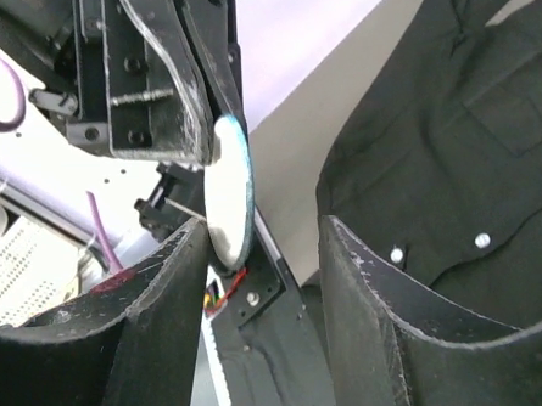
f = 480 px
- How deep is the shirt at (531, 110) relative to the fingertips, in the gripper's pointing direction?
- 22.8 cm or so.
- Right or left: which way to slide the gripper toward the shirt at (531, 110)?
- Right, judging by the image.
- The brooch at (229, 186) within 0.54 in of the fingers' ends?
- No.
